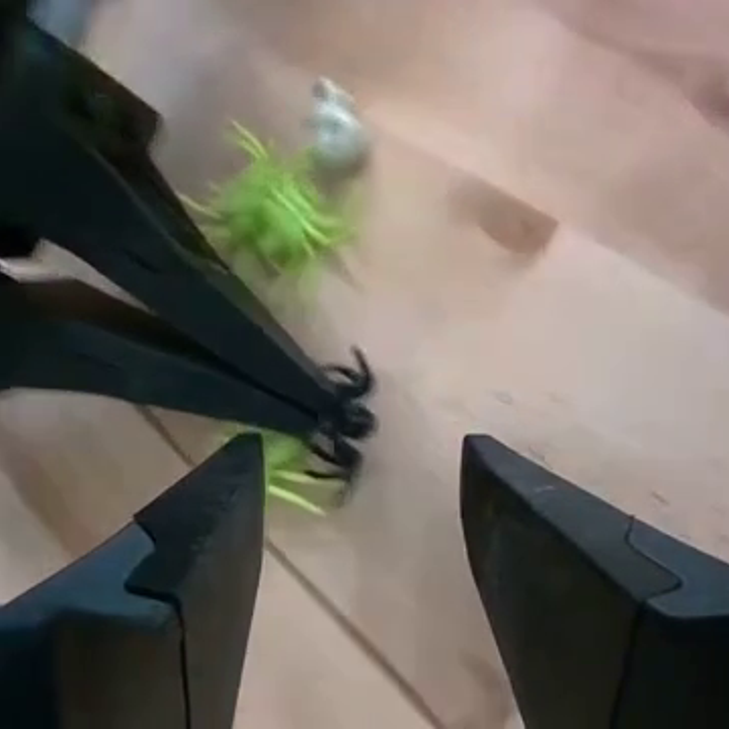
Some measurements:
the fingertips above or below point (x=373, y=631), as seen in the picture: Above.
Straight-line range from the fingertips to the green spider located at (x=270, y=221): 0.06 meters.
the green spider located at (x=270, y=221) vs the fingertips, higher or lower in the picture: Higher.
